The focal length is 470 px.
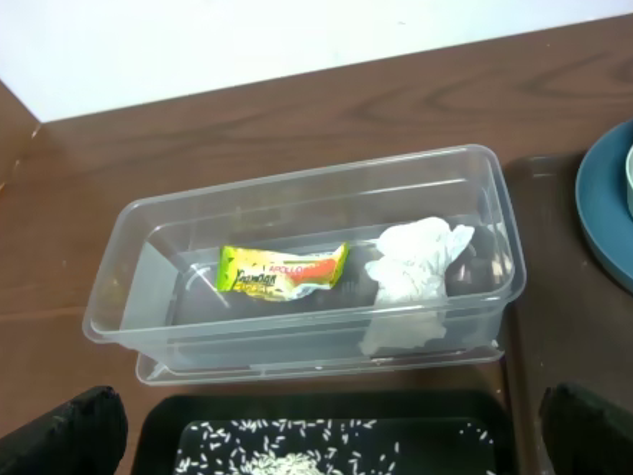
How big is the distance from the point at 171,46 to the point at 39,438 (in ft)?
2.106

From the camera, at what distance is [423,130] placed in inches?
20.45

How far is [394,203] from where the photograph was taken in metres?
0.399

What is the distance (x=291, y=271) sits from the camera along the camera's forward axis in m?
0.425

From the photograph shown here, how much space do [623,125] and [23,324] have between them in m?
0.619

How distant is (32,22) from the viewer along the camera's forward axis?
616 mm

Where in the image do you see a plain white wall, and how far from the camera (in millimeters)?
(297, 26), 590 millimeters

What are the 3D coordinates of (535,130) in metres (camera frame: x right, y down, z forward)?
(0.227, -0.111, 0.475)

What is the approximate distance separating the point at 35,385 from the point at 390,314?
0.368 m

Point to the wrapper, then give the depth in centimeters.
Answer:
(284, 267), 42.9 centimeters

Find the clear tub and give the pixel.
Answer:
(120, 272)

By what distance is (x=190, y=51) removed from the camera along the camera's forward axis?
629 millimetres

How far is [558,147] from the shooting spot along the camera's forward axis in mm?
455

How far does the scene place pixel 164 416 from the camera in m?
0.381

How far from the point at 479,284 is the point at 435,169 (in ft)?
0.336

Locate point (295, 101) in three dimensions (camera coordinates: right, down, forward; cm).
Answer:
(-2.6, -17.6, 61.0)

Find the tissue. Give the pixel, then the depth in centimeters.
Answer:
(413, 272), 37.8 centimeters

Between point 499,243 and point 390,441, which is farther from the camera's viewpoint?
point 390,441

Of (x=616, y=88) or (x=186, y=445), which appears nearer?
(x=186, y=445)

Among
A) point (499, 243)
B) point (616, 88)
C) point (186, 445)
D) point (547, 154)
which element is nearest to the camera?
point (499, 243)

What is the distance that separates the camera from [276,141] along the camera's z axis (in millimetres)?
574
